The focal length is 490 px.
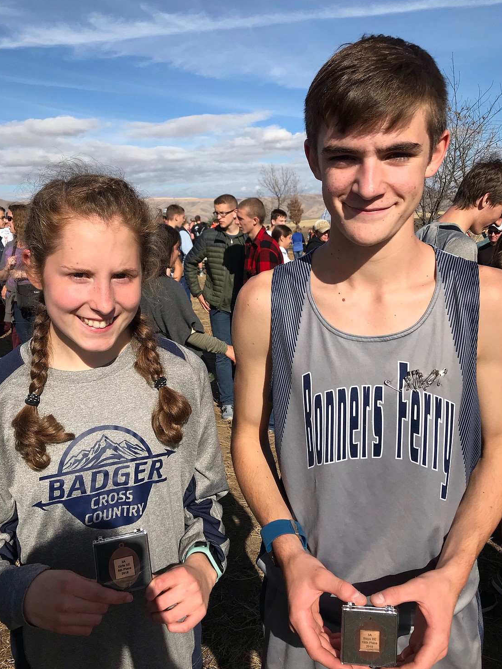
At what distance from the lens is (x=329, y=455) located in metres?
1.54

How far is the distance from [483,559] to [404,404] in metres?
3.28

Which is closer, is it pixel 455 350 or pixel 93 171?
pixel 455 350

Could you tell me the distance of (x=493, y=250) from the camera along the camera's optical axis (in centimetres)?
546

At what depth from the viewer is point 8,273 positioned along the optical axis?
2.55 m

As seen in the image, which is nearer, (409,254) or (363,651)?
(363,651)

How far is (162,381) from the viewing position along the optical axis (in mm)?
1688

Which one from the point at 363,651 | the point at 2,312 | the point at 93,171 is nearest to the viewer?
the point at 363,651

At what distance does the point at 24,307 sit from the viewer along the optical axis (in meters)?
5.52

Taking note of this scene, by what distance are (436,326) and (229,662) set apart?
2.64m

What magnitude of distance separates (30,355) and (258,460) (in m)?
0.84

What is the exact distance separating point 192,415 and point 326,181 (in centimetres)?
90

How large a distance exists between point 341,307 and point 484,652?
2.85 meters

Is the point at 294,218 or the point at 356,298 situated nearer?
the point at 356,298

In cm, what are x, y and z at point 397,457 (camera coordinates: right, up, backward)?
(45, -37, -149)

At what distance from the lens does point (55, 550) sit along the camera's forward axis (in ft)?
4.99

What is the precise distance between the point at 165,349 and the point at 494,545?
3.80 m

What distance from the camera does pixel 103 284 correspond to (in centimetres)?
157

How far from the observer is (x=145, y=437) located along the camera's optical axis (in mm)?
1625

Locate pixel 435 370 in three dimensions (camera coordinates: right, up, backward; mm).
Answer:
(552, -108, -1476)

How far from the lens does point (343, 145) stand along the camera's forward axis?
4.70 ft

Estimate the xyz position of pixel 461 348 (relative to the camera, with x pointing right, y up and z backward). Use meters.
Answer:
(0.63, -0.04, -1.47)

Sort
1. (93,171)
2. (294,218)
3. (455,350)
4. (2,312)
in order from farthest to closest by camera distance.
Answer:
(294,218), (2,312), (93,171), (455,350)
